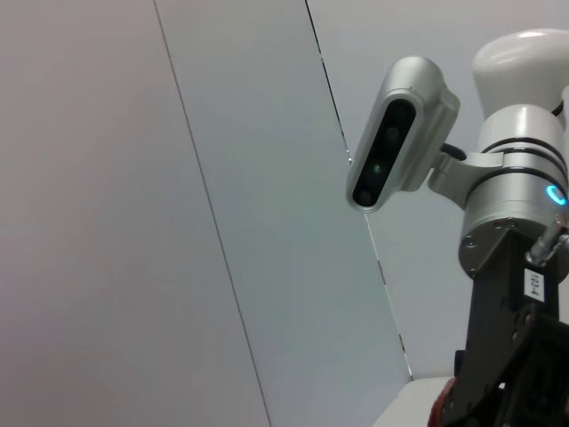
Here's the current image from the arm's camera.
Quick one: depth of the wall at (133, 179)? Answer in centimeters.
57.5 centimeters
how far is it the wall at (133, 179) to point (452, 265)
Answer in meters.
0.589 meters
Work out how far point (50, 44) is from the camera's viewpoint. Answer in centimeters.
52.4 centimeters
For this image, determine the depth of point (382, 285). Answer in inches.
39.4 inches
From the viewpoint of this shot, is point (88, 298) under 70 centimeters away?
yes
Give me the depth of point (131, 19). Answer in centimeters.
62.0 centimeters
